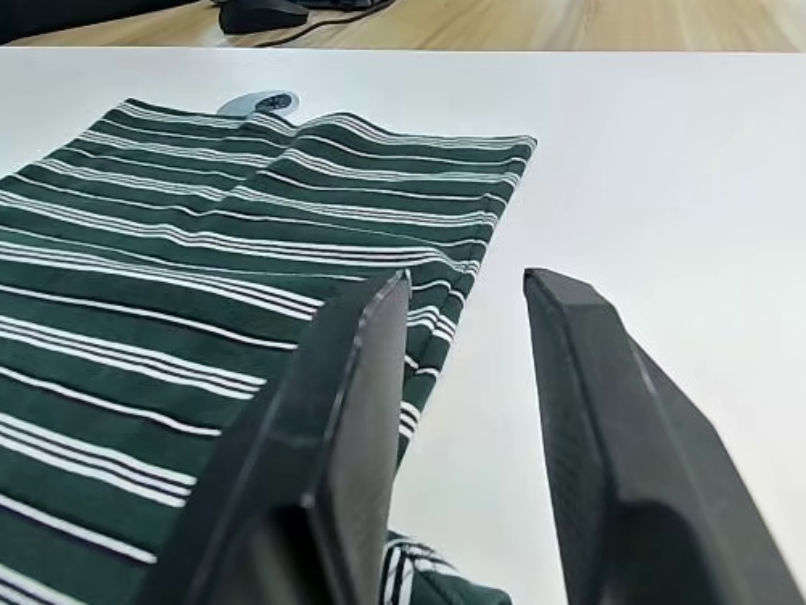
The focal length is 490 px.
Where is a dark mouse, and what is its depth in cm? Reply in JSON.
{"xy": [251, 10], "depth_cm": 54.8}
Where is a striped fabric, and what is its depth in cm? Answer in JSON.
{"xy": [137, 279], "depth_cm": 22.2}
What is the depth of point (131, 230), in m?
0.26
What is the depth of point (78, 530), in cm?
14.3
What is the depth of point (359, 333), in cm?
7.1
